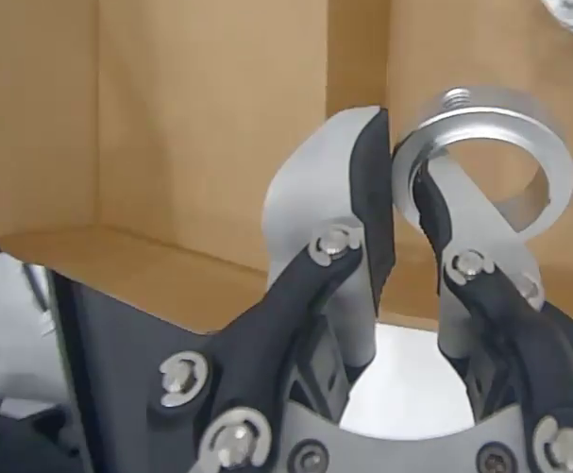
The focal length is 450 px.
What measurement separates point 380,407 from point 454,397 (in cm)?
5.6

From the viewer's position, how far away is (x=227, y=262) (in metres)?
0.298

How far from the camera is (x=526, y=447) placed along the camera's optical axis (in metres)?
0.064

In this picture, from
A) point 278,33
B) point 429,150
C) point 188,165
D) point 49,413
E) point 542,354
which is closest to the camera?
point 542,354

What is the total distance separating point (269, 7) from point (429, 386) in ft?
0.872

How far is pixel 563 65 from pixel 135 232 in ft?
1.007

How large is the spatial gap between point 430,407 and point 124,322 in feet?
2.002

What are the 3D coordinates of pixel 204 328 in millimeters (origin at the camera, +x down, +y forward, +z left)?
(42, 236, 38)

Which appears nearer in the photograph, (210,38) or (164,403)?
(164,403)

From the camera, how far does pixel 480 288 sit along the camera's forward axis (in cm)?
8.4

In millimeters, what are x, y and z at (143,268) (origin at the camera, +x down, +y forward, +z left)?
(18, 302, 86)

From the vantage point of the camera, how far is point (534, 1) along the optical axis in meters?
0.215

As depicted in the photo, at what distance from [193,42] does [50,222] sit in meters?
0.180

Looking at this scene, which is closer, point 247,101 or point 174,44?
point 247,101

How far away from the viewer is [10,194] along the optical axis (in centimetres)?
34.8

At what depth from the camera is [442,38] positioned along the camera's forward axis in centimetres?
24.6

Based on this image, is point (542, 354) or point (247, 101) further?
point (247, 101)

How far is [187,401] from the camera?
80 millimetres

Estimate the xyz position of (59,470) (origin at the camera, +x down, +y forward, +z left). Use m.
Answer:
(0.628, 1.440, 0.609)

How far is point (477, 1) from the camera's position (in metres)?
0.230

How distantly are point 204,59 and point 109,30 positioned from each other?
105 millimetres

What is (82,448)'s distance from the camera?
0.893m

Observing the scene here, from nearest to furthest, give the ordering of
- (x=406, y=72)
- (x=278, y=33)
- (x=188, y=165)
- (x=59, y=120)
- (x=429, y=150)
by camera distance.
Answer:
(x=429, y=150), (x=278, y=33), (x=406, y=72), (x=188, y=165), (x=59, y=120)
